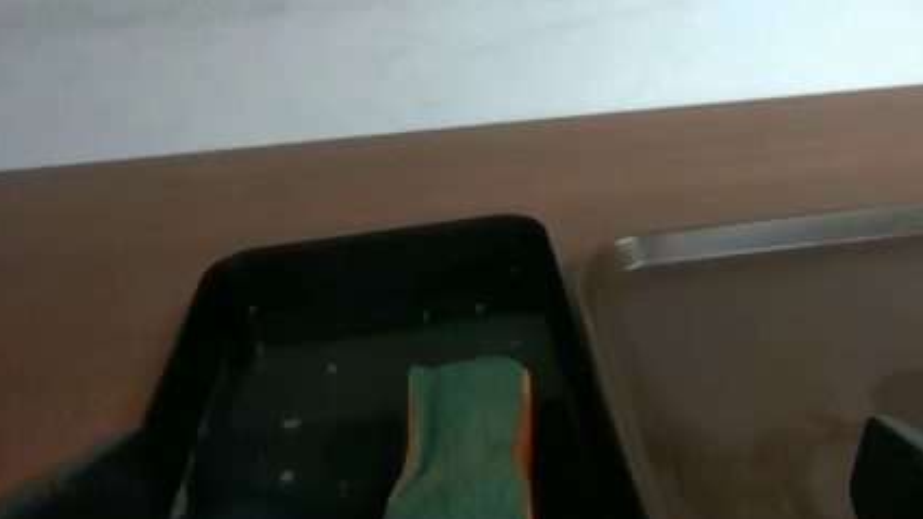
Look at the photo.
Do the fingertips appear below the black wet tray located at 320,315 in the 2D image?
Yes.

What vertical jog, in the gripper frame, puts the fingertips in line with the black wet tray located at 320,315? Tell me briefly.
The gripper should go 154 millimeters down.

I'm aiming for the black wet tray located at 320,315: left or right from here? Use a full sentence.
Compared with the jaws, the black wet tray located at 320,315 is off to the left.

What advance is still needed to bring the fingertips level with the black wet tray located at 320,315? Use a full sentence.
In the gripper's forward direction, the gap from the tips to the black wet tray located at 320,315 measures 258 millimeters.

